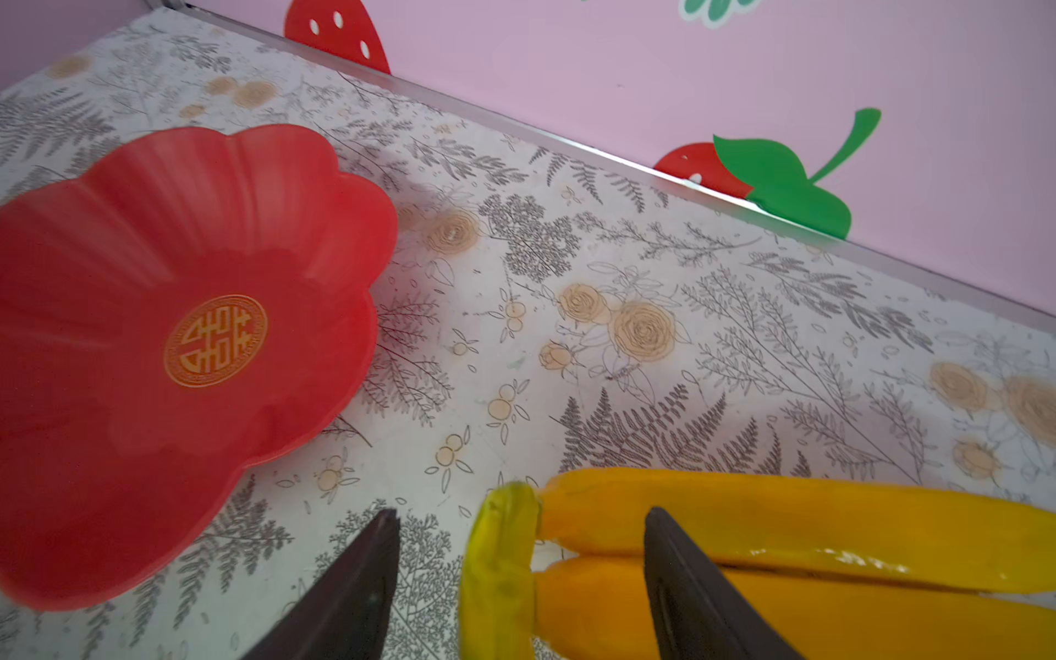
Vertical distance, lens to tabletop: 8.0 inches
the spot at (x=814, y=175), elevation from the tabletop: 0.8 inches
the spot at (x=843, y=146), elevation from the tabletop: 1.7 inches
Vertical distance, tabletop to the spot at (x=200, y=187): 1.2 inches
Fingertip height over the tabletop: 3.8 inches
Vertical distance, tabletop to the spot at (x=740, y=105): 1.9 inches
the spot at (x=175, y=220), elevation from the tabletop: 0.8 inches
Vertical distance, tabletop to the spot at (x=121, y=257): 0.7 inches
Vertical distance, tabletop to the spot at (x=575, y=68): 1.6 inches
